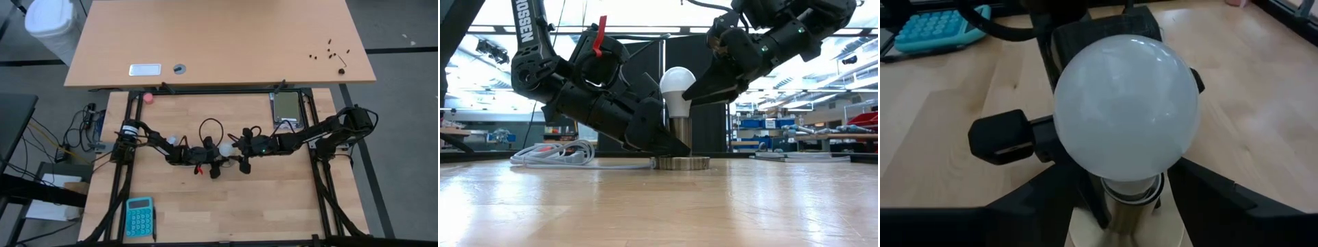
How far does the camera sit from the bulb @ x=1127, y=103? Answer in centimeters. Digits only.
Answer:
7.0
Using the camera on the wrist, should the hand be nudged up or down to point right at the bulb @ x=1127, y=103?
Answer:
up
